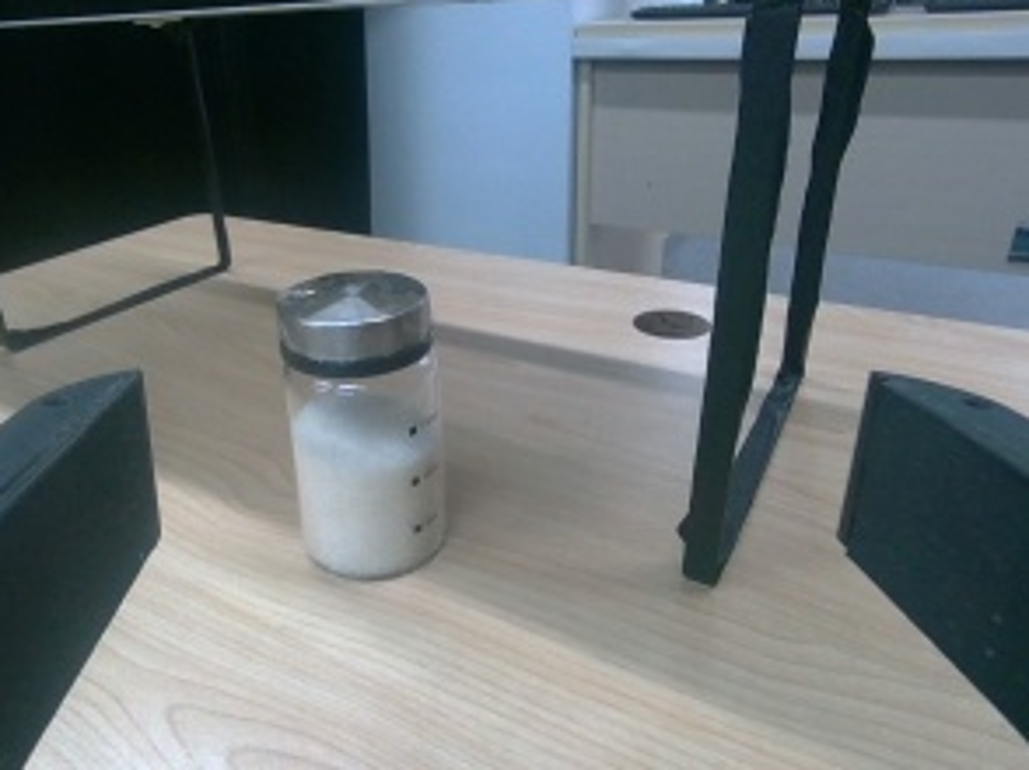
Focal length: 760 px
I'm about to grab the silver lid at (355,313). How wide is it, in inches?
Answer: 2.4 inches
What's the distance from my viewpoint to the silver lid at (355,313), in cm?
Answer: 30.9 centimeters
